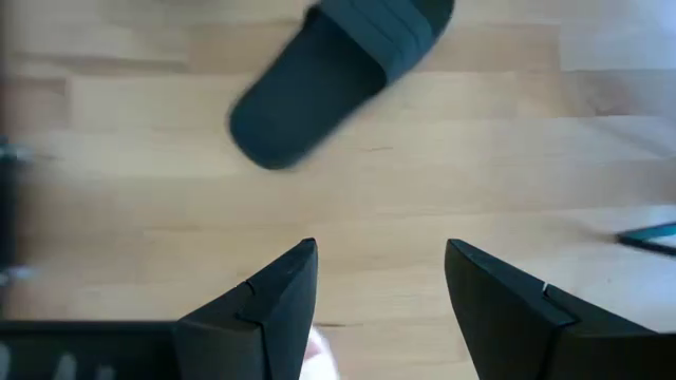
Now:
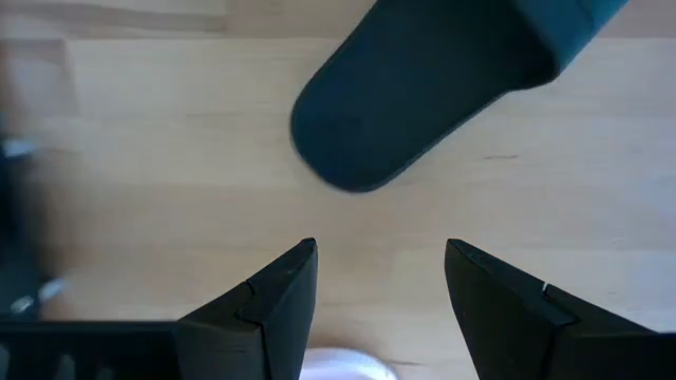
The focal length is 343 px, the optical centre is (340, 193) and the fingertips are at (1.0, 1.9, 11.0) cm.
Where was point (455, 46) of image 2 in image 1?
[330, 70]
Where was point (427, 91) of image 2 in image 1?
[317, 98]
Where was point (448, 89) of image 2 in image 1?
[330, 96]
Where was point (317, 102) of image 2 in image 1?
[247, 107]
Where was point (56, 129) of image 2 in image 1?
[55, 140]
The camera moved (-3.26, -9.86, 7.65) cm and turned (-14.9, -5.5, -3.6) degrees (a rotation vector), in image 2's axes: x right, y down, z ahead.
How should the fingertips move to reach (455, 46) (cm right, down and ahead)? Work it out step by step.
Same point in image 1: (330, 70)
Lens distortion: small
Without the rotation = (330, 70) rotated by (14.9, 5.5, 3.6) degrees = (376, -44)
Shift in y = -44 - 46 = -90 px
Pixels from centre = -44 - 193 = -237 px
Depth = (focal length * move down - pixels from centre * move ahead) / shift = (343 * (-9.86) - (-237) * 7.65) / (-90) = (-3381.98 - (-1813.05)) / (-90) = -1568.93 / (-90) = 17.4 cm
Right of the camera = (x - centre x) * depth / focal length = (455 - 340) * 17.4 / 343 = 5.8 cm
Down from the camera = (y - centre y) * depth / focal length = (46 - 193) * 17.4 / 343 = -7.5 cm
From the fingertips = (right, down, depth) - fingertips = (5.8, -7.5, 17.4) - (1.0, 1.9, 11.0) = (4.8, -9.4, 6.4) cm
Between the fingers? no
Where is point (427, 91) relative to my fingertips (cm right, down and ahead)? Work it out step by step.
Same point in image 1: (317, 98)
Lens distortion: small
Without the rotation = (317, 98) rotated by (14.9, 5.5, 3.6) degrees = (359, -8)
Shift in y = -8 - 91 = -99 px
Pixels from centre = -8 - 193 = -201 px
Depth = (focal length * move down - pixels from centre * move ahead) / shift = (343 * (-9.86) - (-201) * 7.65) / (-99) = (-3381.98 - (-1537.65)) / (-99) = -1844.33 / (-99) = 18.6 cm
Right of the camera = (x - centre x) * depth / focal length = (427 - 340) * 18.6 / 343 = 4.7 cm
Down from the camera = (y - centre y) * depth / focal length = (91 - 193) * 18.6 / 343 = -5.5 cm
From the fingertips = (right, down, depth) - fingertips = (4.7, -5.5, 18.6) - (1.0, 1.9, 11.0) = (3.7, -7.4, 7.6) cm
Between the fingers? no
